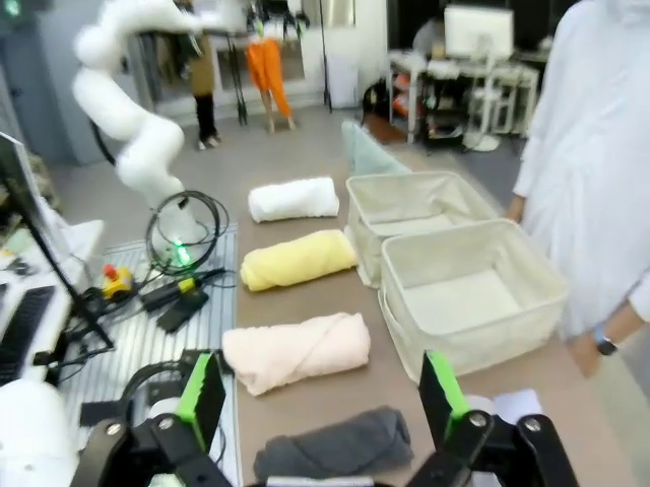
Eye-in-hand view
How far is the dark grey roll at (334, 446) away from pixel (215, 191)?
About 8.8 ft.
How far is the pink roll at (298, 349) away from pixel (290, 135)?
About 10.9 ft.
How far is pixel (313, 92) away from pixel (64, 151)?
About 10.4 ft.
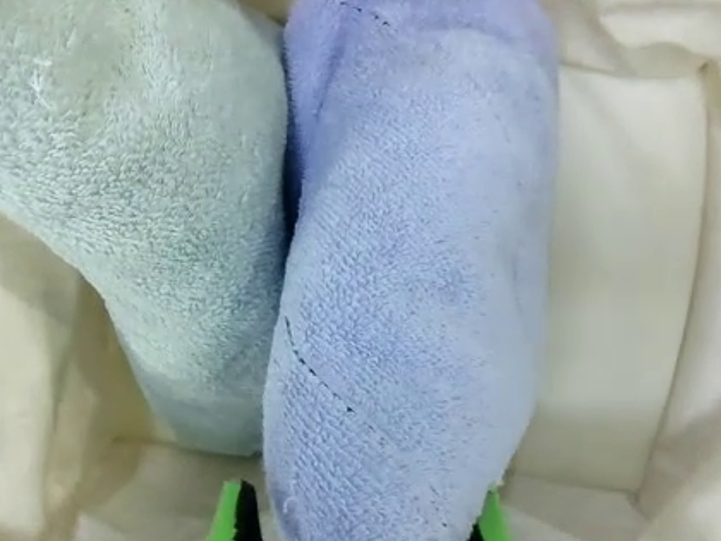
How far is pixel (248, 127) away from the pale green-grey cone towel at (74, 143)?
About 0.2 ft.
How far is the periwinkle blue cone towel at (407, 334) away from pixel (460, 213)?
About 0.1 ft.
How far is pixel (186, 90) away from pixel (127, 426)?
About 0.6 ft.
